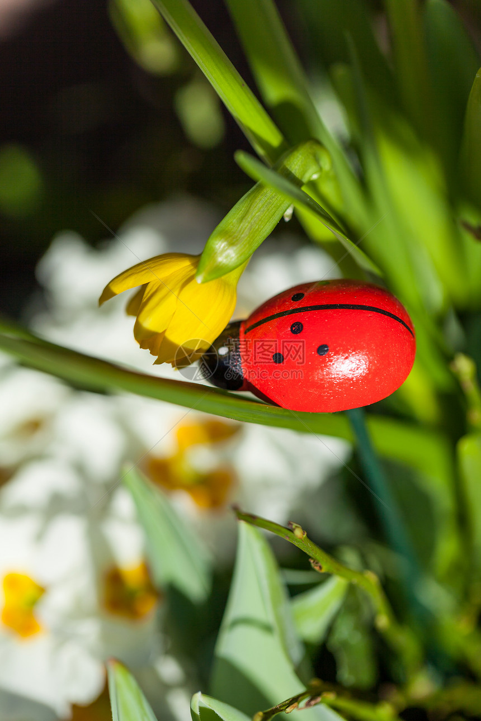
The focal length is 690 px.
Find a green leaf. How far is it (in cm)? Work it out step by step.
Location: (302, 204)
Edge pixels: (237, 151), (380, 271)
Apparent span = √((380 − 237)² + (271 − 151)²) = 187 px
Real span ≈ 3.4 cm
Depth = focal length × real span ÷ apparent span = 690 × 3.4 ÷ 187 = 12.5 cm
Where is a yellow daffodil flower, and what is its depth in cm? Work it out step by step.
Location: (175, 306)
Edge pixels: (109, 283), (227, 322)
Apparent span = √((227 − 109)² + (322 − 283)²) = 124 px
Real span ≈ 2.5 cm
Depth = focal length × real span ÷ apparent span = 690 × 2.5 ÷ 124 = 13.9 cm
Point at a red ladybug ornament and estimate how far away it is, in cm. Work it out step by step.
Location: (318, 347)
Edge pixels: (202, 363), (415, 336)
Apparent span = √((415 − 202)² + (363 − 336)²) = 215 px
Real span ≈ 4.3 cm
Depth = focal length × real span ÷ apparent span = 690 × 4.3 ÷ 215 = 13.8 cm
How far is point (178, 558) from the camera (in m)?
0.20
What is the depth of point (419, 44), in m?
0.20
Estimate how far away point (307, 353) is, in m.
0.14
